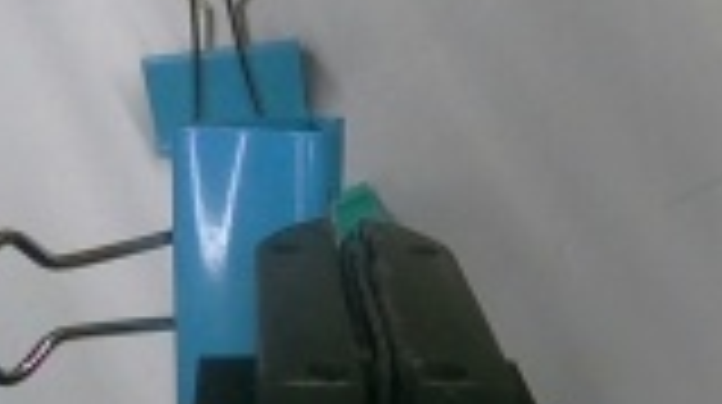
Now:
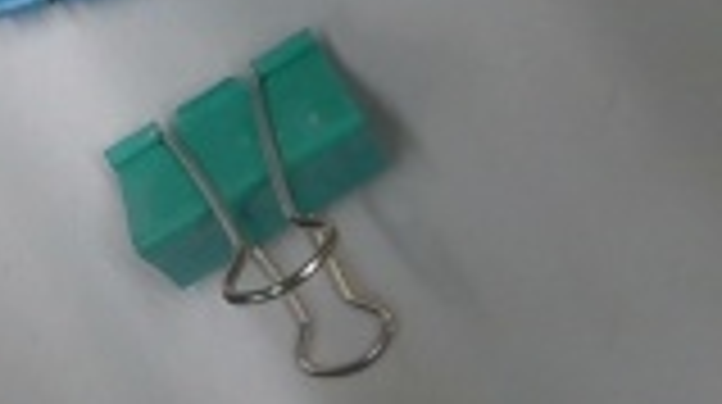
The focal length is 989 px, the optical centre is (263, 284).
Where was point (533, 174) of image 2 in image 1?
[505, 293]
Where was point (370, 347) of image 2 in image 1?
hidden
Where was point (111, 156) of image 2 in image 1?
[224, 249]
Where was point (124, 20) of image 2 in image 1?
hidden
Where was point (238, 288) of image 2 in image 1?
hidden
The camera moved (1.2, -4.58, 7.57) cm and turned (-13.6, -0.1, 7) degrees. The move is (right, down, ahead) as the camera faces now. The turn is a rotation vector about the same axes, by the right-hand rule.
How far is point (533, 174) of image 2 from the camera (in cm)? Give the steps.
Match in image 1: (505, 293)
Lens distortion: small
Without the rotation = (505, 293) rotated by (13.6, 0.1, -7) degrees = (499, 24)
Parallax in y = 24 - 174 = -150 px
Pixels from centre = 24 - 284 = -260 px
Depth = (focal length * move down - pixels from centre * move ahead) / parallax = (989 * (-4.58) - (-260) * 7.57) / (-150) = (-4529.62 - (-1968.2)) / (-150) = -2561.42 / (-150) = 17.1 cm
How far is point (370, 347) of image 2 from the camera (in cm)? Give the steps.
Match in image 1: hidden, so can't triangulate
Depth ~ 17.4 cm
